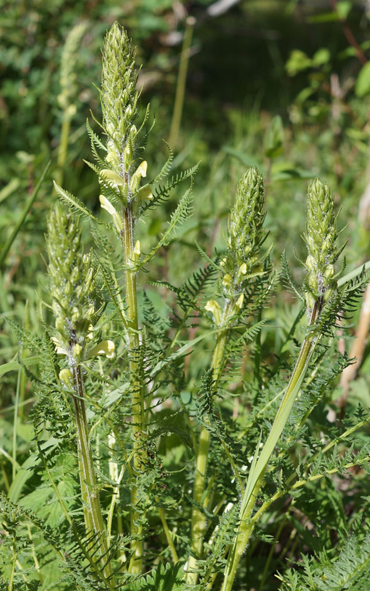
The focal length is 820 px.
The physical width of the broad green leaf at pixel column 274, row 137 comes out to 1.8 cm.
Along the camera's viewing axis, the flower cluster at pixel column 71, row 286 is 45.0 cm out.
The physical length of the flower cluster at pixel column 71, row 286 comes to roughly 8.7 cm.
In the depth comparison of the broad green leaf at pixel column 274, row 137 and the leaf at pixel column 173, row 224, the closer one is the leaf.
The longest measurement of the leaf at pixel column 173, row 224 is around 6.0 cm.
